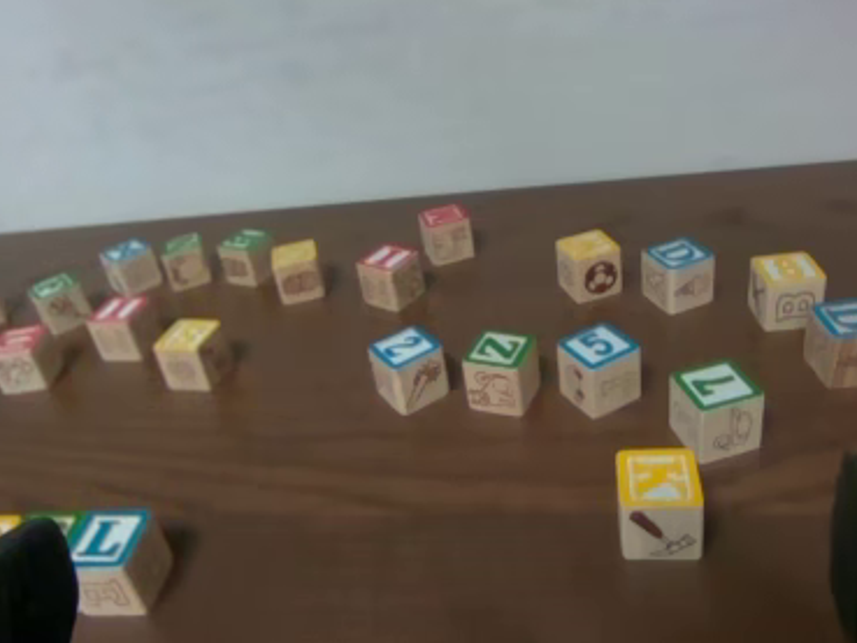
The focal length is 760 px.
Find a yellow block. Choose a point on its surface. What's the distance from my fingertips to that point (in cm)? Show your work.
Where the fingertips would meet: pixel (434, 579), depth ≈ 9.5 cm
Yellow block: pixel (658, 477), depth ≈ 29.0 cm
Forward = object depth - fingertip depth = 29.0 - 9.5 = 19.5 cm
Right of the fingertips ≈ 8.6 cm
Down from the fingertips ≈ 3.2 cm
Total distance = sqrt(forward^2 + right^2 + down^2) = sqrt(19.5^2 + 8.6^2 + 3.2^2) = 21.6 cm
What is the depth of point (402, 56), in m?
0.581
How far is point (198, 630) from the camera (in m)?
0.297
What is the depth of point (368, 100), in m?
0.603
